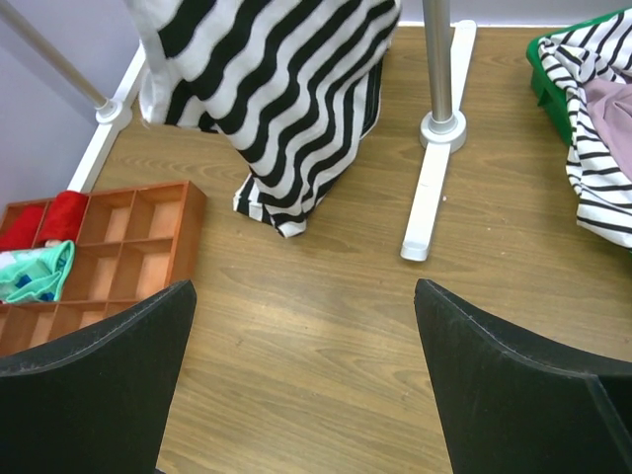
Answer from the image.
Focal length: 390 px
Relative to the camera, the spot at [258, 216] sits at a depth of 0.538 m.
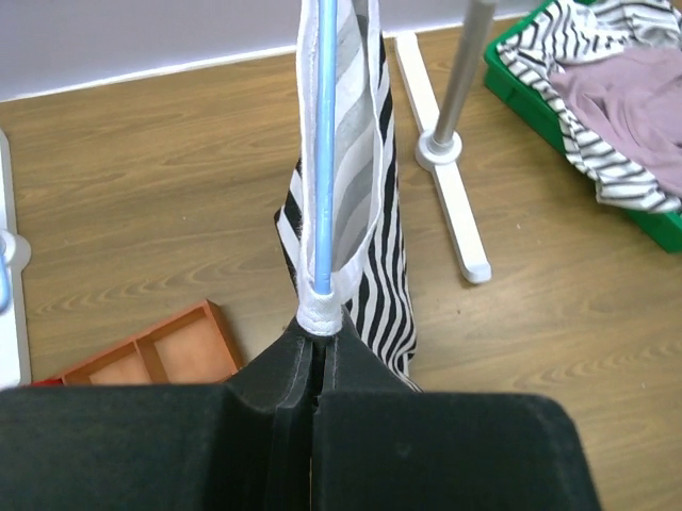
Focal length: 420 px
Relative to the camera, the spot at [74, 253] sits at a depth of 0.535 m.
